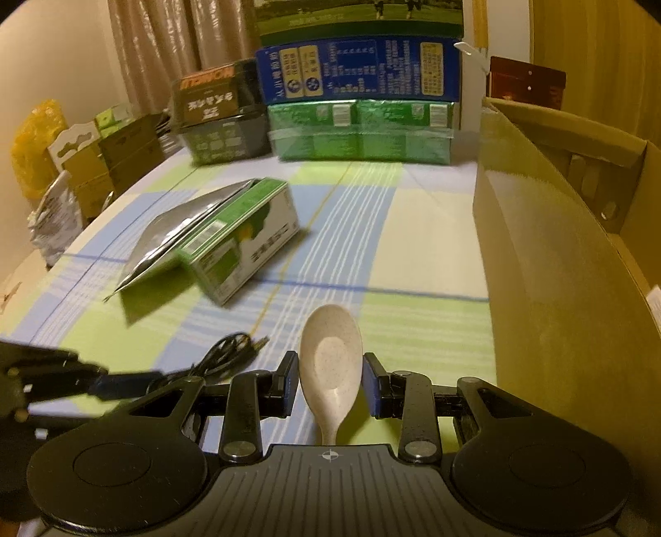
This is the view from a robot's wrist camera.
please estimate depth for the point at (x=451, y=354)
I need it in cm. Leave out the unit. 19.2
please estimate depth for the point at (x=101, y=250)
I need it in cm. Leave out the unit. 35.2
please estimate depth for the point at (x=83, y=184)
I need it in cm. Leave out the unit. 87.4
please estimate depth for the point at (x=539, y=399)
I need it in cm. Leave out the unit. 9.8
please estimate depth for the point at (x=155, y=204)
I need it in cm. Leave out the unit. 42.0
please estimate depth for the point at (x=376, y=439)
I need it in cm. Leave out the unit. 15.8
